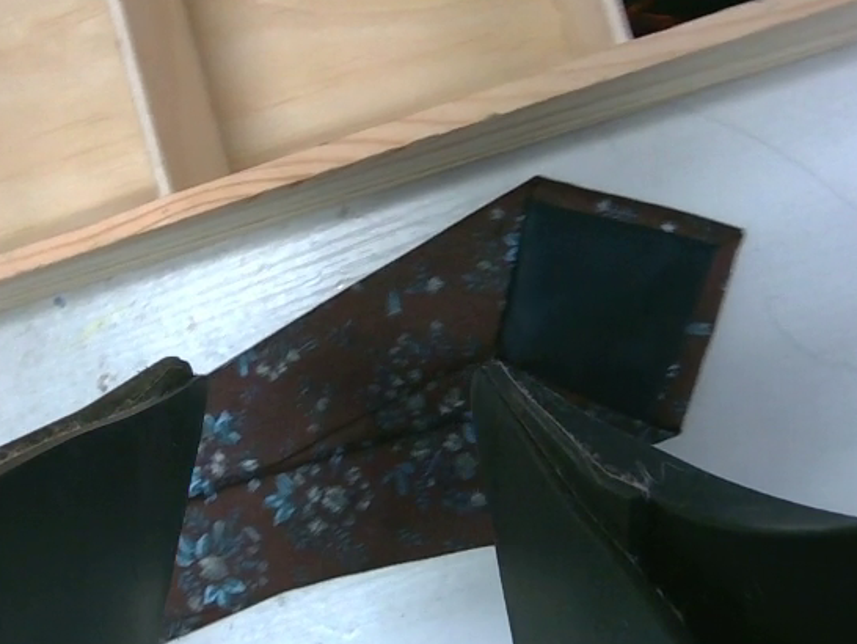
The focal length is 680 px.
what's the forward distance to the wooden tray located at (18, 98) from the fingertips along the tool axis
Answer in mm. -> 111 millimetres
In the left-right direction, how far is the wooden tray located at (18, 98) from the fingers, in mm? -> 106 millimetres to the left
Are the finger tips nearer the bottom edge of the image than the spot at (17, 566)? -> no
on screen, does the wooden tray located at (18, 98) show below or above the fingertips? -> above
